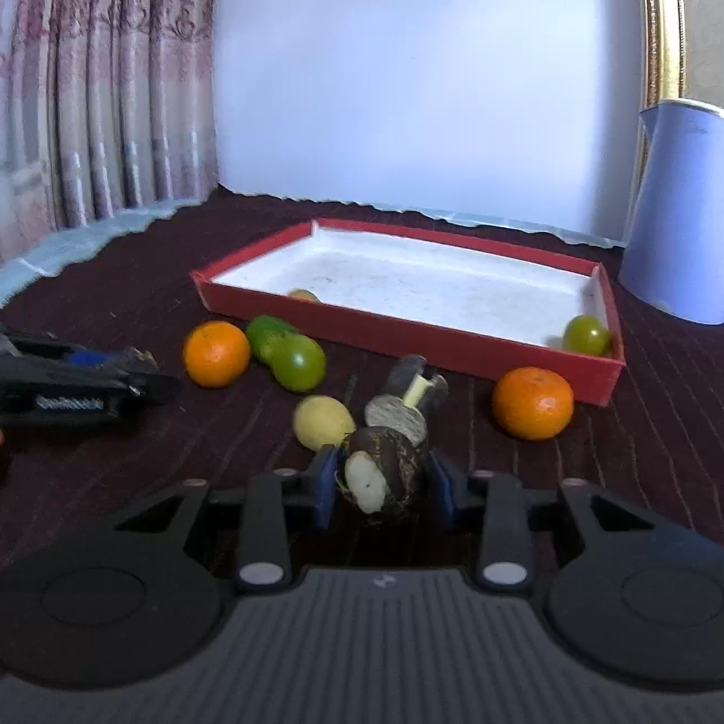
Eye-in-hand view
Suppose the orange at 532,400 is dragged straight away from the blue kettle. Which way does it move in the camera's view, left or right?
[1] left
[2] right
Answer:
1
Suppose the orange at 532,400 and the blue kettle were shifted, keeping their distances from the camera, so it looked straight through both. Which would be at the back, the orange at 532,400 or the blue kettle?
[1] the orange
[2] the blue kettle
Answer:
2
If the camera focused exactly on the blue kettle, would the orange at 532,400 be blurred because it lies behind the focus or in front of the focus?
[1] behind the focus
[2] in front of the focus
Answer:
2
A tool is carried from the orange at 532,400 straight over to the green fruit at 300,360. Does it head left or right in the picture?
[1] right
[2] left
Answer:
2
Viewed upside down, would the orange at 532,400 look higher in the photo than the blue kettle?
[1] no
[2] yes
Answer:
2
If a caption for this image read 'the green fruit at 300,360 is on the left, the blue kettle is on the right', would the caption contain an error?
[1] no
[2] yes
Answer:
1
